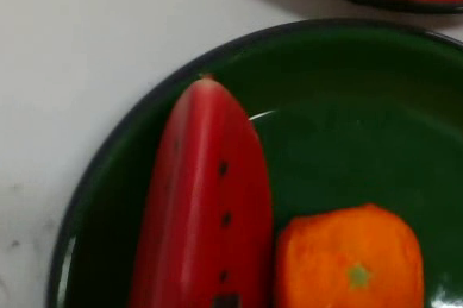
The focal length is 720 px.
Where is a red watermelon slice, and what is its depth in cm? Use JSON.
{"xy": [199, 259], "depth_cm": 21.2}
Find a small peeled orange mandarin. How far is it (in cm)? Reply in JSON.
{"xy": [350, 282], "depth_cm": 23.7}
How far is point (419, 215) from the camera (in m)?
0.280
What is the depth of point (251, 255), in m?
0.248
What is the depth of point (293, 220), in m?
0.260
